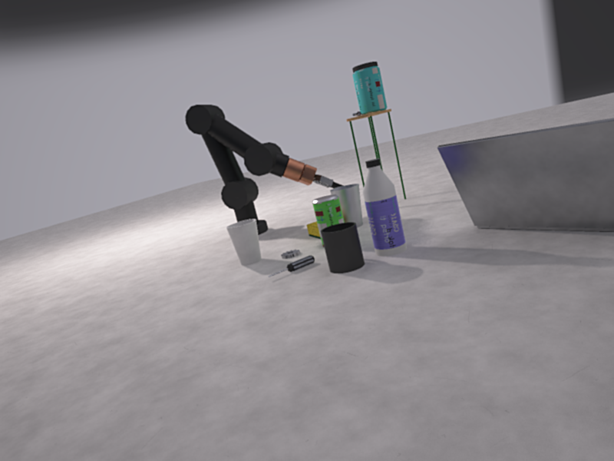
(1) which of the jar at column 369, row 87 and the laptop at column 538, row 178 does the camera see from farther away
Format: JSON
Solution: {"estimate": "jar"}
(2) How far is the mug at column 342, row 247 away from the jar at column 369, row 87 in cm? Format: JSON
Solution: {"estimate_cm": 70.2}
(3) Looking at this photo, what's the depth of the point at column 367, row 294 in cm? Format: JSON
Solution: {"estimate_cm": 73.6}
